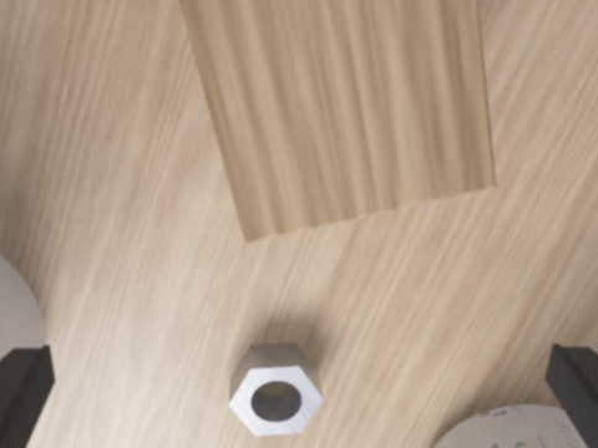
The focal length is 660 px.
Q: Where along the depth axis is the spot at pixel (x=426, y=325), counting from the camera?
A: Approx. 21.4 centimeters.
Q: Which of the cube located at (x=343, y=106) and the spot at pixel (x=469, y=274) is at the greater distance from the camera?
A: The spot at pixel (x=469, y=274).
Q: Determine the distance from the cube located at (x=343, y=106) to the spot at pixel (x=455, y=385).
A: Approx. 13.2 centimeters.
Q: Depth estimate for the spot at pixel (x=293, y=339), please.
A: Approx. 21.2 centimeters.
